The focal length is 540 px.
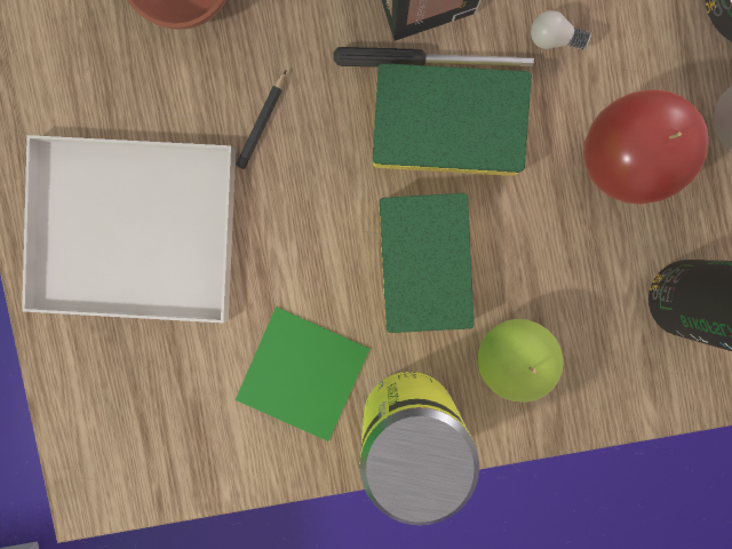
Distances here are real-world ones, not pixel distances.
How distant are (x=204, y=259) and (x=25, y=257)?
0.138 metres

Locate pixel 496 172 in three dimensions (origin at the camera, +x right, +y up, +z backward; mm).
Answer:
(100, 78, -417)

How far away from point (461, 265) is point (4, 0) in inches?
16.53

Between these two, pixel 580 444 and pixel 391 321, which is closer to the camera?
pixel 391 321

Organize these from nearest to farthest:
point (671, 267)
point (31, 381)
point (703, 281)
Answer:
point (703, 281) < point (671, 267) < point (31, 381)

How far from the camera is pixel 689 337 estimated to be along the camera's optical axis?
0.398 meters

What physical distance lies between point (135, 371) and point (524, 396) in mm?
308

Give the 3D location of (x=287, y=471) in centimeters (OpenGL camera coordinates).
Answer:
(-6.4, -16.2, -44.7)

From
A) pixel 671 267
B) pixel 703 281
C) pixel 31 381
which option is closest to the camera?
pixel 703 281

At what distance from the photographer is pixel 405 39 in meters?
0.430

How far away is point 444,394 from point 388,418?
0.252 ft

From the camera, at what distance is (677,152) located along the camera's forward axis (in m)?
0.358

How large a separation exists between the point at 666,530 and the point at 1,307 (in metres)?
1.503

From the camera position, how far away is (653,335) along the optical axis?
43.6cm

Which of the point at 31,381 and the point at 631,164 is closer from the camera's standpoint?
the point at 631,164

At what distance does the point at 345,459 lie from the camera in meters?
0.445

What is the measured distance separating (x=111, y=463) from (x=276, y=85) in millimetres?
336

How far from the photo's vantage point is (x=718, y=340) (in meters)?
0.353

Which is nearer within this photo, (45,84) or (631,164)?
(631,164)

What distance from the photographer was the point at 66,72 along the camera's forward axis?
17.18 inches

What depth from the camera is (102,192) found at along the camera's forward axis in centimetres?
43.7

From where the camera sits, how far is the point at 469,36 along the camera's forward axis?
42.9cm

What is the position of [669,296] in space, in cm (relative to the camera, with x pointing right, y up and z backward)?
(22.2, -1.6, -39.8)
